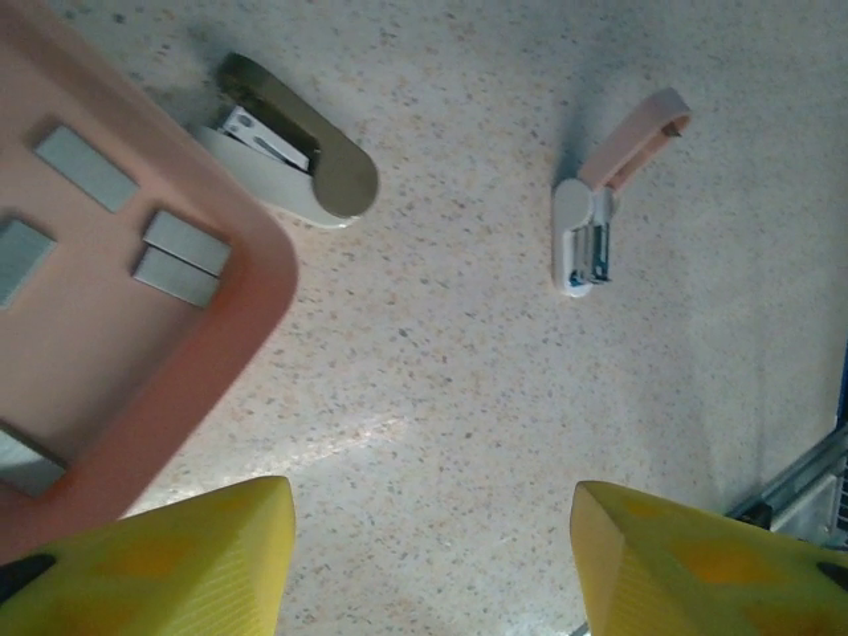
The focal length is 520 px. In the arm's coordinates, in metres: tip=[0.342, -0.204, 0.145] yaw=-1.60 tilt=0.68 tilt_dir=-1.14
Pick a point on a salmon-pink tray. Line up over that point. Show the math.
Salmon-pink tray: at (259, 312)
Going straight down, the gripper lands at: (232, 353)
Gap right in the image ~ 0.002 m
Gap up in the image ~ 0.020 m
Image right, in the arm's axes = (cos(yaw), sin(yaw)) = (cos(-1.60), sin(-1.60)) = (-0.029, -1.000)
Image up, in the arm's axes = (-sin(yaw), cos(yaw)) = (1.000, -0.029)
Move = gap right * image right + gap up * image up = 0.002 * (-0.029, -1.000) + 0.020 * (1.000, -0.029) = (0.020, -0.003) m
New position = tip + move = (0.342, -0.204) + (0.020, -0.003) = (0.362, -0.207) m
Length of the move = sqrt(0.020**2 + (-0.003)**2) = 0.02022 m
Lined up to begin with (within 0.02 m)? 0.02022 >= 0.02, so no
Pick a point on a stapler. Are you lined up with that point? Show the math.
Stapler: at (592, 223)
Going straight down, the gripper lands at: (232, 353)
Gap right in the image ~ 0.182 m
Gap up in the image ~ 0.049 m
Image right, in the arm's axes = (cos(yaw), sin(yaw)) = (cos(-1.60), sin(-1.60)) = (-0.029, -1.000)
Image up, in the arm's axes = (-sin(yaw), cos(yaw)) = (1.000, -0.029)
Move = gap right * image right + gap up * image up = 0.182 * (-0.029, -1.000) + 0.049 * (1.000, -0.029) = (0.044, -0.183) m
New position = tip + move = (0.342, -0.204) + (0.044, -0.183) = (0.386, -0.387) m
Length of the move = sqrt(0.044**2 + (-0.183)**2) = 0.188 m
Lined up (within 0.02 m)? 0.188 >= 0.02, so no
